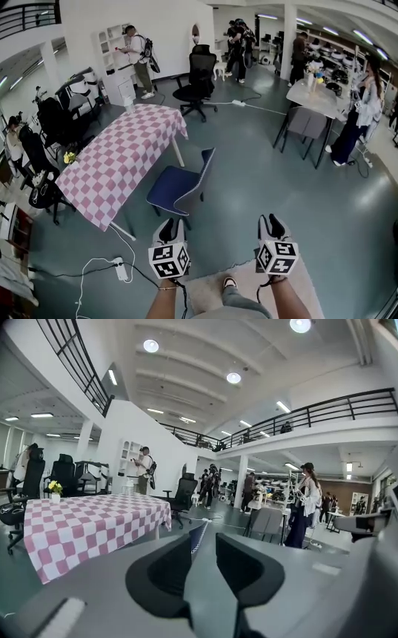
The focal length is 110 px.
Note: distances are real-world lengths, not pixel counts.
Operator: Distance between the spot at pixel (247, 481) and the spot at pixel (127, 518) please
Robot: 333 cm
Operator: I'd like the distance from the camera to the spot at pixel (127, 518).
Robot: 65 cm
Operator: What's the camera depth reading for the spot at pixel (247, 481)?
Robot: 330 cm
